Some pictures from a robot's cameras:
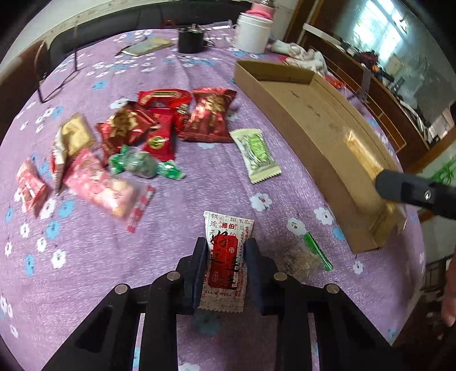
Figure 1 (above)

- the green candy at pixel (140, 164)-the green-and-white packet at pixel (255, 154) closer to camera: The green candy
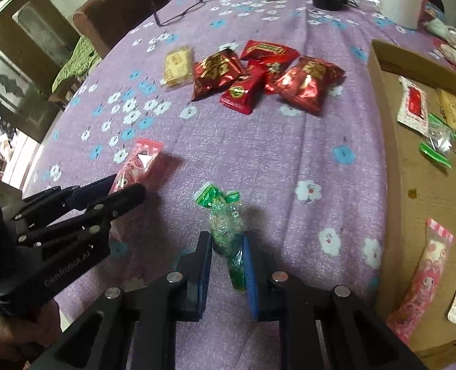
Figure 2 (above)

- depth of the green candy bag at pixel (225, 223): 11.5 centimetres
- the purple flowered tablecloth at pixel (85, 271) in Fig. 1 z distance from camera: 10.0 centimetres
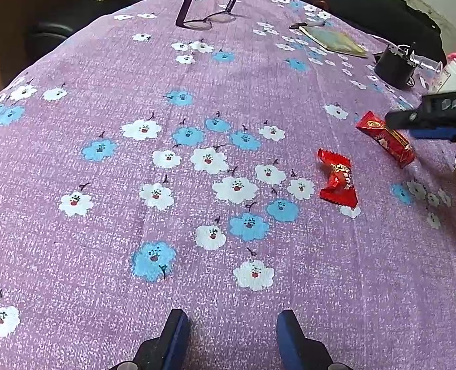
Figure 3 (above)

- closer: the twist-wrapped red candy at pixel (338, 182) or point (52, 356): Point (52, 356)
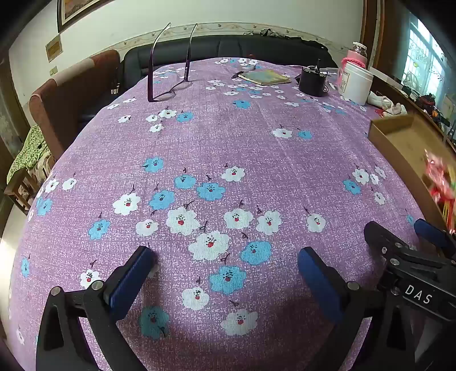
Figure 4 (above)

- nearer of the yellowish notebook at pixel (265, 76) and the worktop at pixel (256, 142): The worktop
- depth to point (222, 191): 14.4 centimetres
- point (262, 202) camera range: 13.8 centimetres
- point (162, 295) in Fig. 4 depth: 9.4 centimetres
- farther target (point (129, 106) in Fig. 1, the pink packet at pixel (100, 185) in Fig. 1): Point (129, 106) in Fig. 1
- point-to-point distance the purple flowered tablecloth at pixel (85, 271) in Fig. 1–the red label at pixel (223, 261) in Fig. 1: 11.6 centimetres
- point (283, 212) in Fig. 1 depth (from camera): 15.7 centimetres
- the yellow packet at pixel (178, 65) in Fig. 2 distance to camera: 22.9 centimetres
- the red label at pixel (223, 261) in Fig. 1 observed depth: 11.2 centimetres
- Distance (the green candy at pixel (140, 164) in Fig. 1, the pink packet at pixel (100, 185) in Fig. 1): 3.9 centimetres
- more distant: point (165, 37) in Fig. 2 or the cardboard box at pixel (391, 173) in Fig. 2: Point (165, 37) in Fig. 2
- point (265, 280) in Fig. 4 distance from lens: 10.2 centimetres
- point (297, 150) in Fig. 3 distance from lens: 20.9 centimetres
